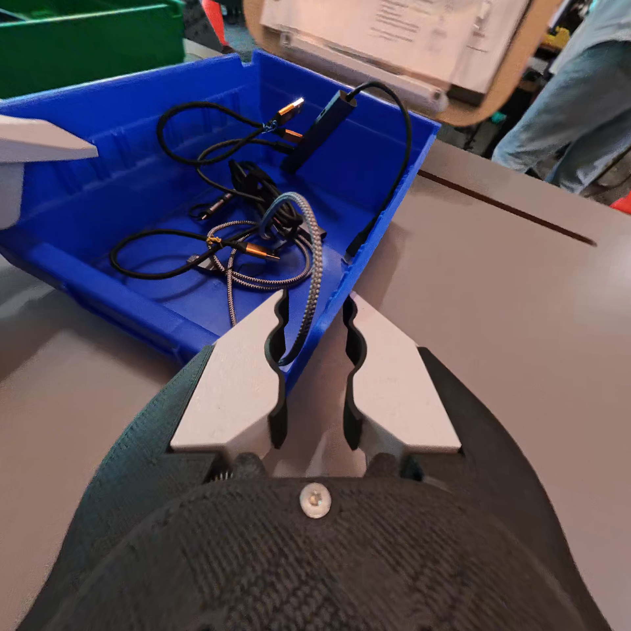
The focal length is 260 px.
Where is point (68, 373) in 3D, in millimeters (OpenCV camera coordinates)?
(-157, 37, 168)

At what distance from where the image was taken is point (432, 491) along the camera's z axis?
51mm

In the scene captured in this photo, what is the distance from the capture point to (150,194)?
22.9 cm

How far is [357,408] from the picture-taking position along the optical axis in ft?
0.23

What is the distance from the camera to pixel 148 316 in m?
0.14

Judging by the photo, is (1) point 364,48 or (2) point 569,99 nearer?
(1) point 364,48

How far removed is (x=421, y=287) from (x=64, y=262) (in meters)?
0.28

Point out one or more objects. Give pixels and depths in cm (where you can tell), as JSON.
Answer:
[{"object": "bin", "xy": [119, 293], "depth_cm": 14.6}, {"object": "braided cable", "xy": [317, 252]}, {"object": "hub", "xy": [321, 129], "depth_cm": 24.7}]

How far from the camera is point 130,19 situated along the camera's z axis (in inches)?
10.89

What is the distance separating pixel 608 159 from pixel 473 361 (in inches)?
57.62

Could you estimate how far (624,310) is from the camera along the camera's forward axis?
0.32 meters

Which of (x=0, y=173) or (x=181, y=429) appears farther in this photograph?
(x=0, y=173)

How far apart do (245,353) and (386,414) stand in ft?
0.16

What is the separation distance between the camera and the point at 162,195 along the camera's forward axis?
23.9 centimetres

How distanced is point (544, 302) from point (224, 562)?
378 mm

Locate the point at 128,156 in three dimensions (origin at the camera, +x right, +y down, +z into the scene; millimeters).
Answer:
(-143, -121, 201)

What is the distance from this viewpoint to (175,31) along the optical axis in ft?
1.09

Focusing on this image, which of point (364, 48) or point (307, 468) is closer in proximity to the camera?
point (307, 468)
